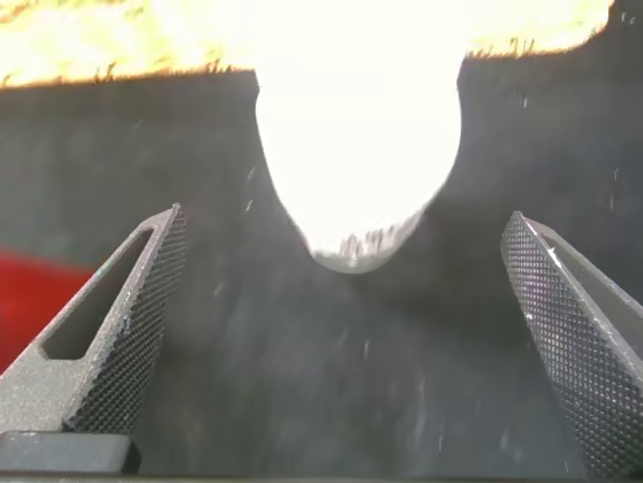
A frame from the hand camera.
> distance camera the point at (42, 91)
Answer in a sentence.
The range from the camera to the point at (42, 91) is 24.4 centimetres.
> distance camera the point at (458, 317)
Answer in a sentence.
The range from the camera to the point at (458, 317) is 19.9 centimetres.
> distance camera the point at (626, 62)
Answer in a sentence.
The range from the camera to the point at (626, 62) is 22.0 centimetres.
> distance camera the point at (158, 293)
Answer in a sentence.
The range from the camera to the point at (158, 293) is 10.4 centimetres.
